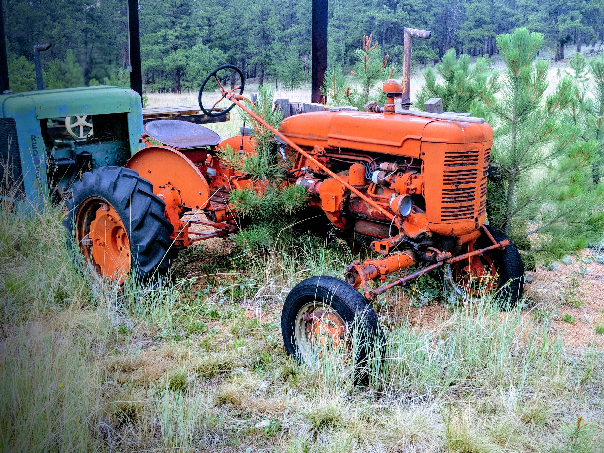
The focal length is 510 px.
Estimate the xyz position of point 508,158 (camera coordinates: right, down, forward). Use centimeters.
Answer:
(158, -52, 390)

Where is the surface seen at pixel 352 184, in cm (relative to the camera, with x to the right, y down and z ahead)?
(35, -29, 355)

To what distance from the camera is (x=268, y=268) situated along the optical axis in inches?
156

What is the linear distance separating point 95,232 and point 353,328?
2.23 metres

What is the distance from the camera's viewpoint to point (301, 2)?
1969 centimetres

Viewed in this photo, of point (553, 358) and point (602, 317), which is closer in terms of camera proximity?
point (553, 358)

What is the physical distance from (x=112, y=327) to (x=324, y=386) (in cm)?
144

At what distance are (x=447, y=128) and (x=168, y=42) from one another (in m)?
1.91

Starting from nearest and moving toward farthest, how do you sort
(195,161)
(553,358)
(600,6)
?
(553,358), (195,161), (600,6)

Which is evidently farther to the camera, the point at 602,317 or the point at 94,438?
the point at 602,317

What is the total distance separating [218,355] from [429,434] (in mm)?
1238

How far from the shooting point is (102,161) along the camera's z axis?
527cm

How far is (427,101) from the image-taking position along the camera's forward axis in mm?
4336

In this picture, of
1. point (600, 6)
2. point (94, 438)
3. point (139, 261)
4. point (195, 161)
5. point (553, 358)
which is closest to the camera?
point (94, 438)

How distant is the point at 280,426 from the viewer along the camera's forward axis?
2.38 meters

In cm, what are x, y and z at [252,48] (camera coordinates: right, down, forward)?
(-171, -621, 1780)

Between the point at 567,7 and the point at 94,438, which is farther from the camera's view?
the point at 567,7

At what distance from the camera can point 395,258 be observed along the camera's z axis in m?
3.07

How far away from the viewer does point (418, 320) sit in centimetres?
331

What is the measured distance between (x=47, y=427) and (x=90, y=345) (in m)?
0.96

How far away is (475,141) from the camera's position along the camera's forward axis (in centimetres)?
314

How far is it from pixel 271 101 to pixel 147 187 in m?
1.12

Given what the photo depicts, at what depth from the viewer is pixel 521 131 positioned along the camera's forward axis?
3824 millimetres
